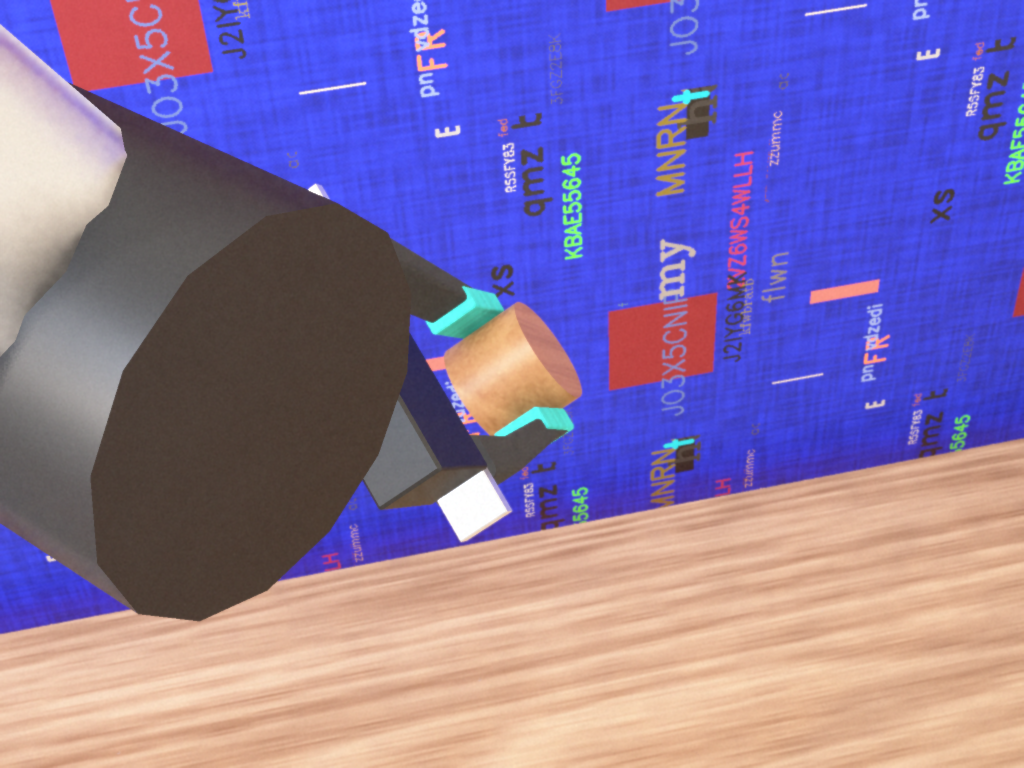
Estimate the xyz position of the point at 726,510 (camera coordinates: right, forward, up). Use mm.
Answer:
(136, 1013, -80)

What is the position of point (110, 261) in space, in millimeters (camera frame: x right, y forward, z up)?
(-81, 323, 25)

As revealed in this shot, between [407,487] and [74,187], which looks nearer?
[74,187]

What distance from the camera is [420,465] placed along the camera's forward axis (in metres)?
0.489

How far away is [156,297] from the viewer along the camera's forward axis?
0.316 m

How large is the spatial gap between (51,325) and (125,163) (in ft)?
0.142

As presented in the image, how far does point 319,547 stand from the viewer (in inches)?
39.87

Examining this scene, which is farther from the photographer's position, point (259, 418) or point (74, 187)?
point (259, 418)

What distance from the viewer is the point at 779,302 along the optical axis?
3.124 ft

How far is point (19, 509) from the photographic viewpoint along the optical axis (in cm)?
33.8

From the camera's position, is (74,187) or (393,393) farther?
(393,393)

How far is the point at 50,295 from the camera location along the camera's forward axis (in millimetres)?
324

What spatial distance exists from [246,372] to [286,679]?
0.621m

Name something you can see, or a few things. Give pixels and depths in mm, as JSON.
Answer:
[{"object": "cylinder", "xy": [511, 369], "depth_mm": 639}]

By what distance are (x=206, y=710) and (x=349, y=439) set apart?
22.77 inches

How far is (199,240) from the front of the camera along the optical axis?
32.3cm

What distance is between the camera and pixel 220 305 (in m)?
0.327

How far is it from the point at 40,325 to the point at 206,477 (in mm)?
49
